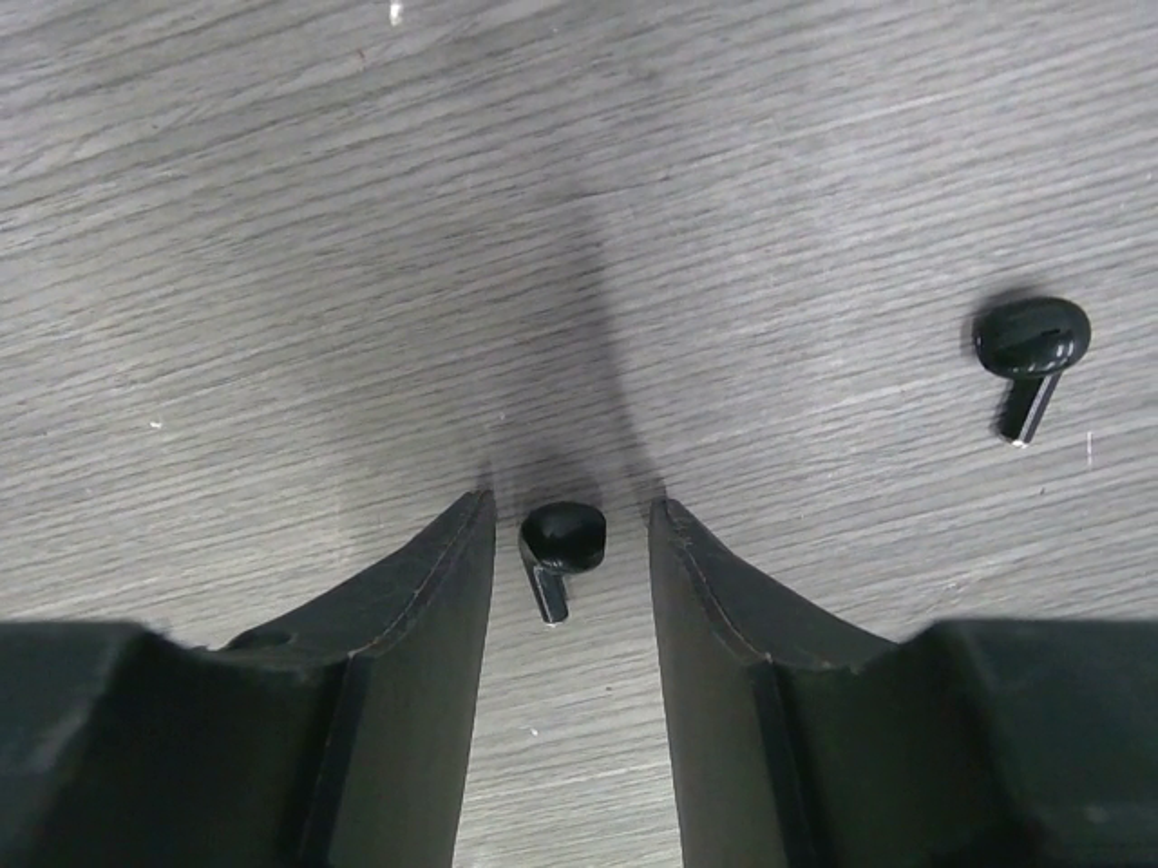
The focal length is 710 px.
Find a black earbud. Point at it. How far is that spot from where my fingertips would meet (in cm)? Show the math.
Where the fingertips would meet: at (568, 518), depth ≈ 14.9 cm
Black earbud: at (561, 534), depth ≈ 14.8 cm
Forward = object depth - fingertip depth = 14.8 - 14.9 = -0.1 cm
Right of the fingertips ≈ -0.1 cm
Down from the fingertips ≈ 0.3 cm
Total distance = sqrt(forward^2 + right^2 + down^2) = sqrt((-0.1)^2 + (-0.1)^2 + 0.3^2) = 0.3 cm
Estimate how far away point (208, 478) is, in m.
0.147
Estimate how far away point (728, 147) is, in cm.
12.5
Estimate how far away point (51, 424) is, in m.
0.142
